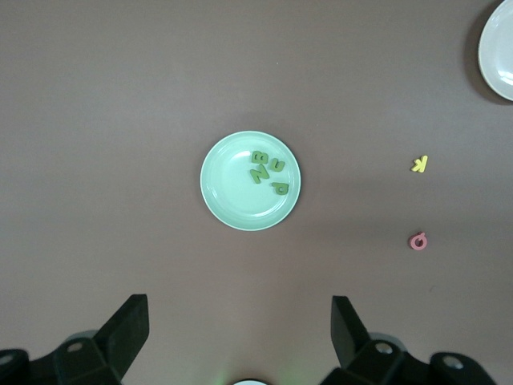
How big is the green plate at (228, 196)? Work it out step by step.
Real span ≈ 20.1 cm
Opposite edges: (199, 180), (300, 180)
Apparent span = 300 - 199 = 101 px
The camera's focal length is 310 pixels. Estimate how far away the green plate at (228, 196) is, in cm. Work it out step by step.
Depth = focal length · real span / apparent span = 310 · 20.1 / 101 = 61.7 cm
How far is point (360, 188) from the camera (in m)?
0.634
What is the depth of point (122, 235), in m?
0.674
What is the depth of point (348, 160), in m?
0.625
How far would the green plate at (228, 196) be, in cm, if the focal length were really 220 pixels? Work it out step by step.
Depth = focal length · real span / apparent span = 220 · 20.1 / 101 = 43.8 cm
